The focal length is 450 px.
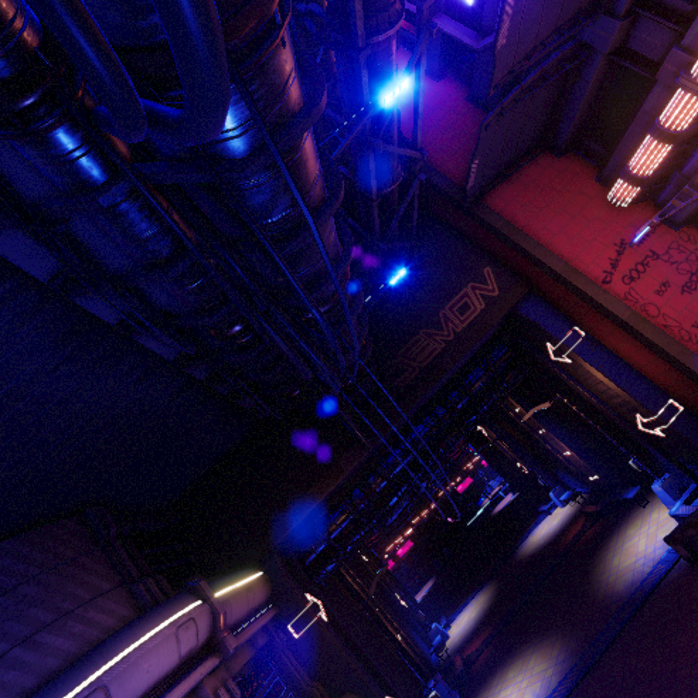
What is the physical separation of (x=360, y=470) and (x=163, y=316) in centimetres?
1304

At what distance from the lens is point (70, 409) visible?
851 centimetres

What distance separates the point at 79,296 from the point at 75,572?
6872 mm

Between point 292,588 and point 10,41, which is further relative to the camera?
point 292,588

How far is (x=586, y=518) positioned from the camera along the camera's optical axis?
2399cm

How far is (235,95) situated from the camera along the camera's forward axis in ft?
12.7

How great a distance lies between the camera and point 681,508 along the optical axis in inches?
638

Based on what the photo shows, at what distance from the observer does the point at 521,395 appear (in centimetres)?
2480

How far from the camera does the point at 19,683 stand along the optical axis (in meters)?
8.10

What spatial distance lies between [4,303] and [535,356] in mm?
17929

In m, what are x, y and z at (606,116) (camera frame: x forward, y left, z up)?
(15.09, -8.61, 7.78)

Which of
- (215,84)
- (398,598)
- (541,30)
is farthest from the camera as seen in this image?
(398,598)

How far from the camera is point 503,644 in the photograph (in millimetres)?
20798

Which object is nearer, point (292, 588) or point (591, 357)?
point (292, 588)

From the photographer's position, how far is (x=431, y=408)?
2058cm

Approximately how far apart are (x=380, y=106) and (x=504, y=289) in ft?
28.7

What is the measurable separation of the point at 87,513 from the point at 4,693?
366 cm

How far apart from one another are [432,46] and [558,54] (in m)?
6.30

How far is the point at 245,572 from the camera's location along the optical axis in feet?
46.1

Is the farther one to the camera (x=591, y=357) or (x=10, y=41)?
(x=591, y=357)

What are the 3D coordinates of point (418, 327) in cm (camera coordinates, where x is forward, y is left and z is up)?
(1724, -263, 83)

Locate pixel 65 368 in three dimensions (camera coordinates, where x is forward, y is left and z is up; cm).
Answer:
(770, 485, -33)

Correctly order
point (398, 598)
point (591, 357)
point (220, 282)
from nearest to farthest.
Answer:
point (220, 282) → point (591, 357) → point (398, 598)
